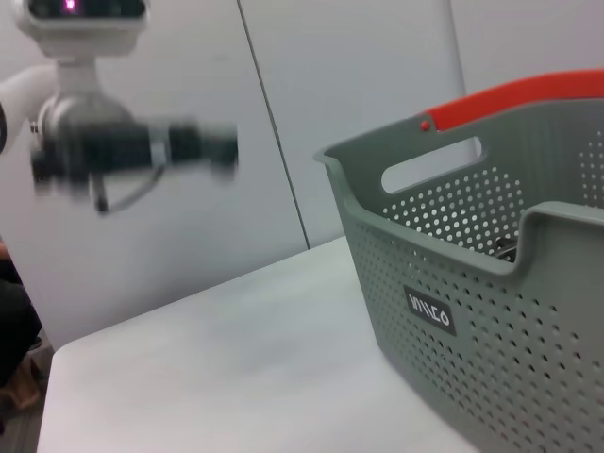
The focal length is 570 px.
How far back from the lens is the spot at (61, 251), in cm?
Approx. 81.1 cm.

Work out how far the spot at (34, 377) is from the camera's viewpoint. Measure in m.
Approx. 2.555 m.

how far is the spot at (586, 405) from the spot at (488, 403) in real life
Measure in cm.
Approx. 9.0 cm.

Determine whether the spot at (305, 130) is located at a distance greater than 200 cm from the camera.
No.

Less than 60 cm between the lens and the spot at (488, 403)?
Yes.

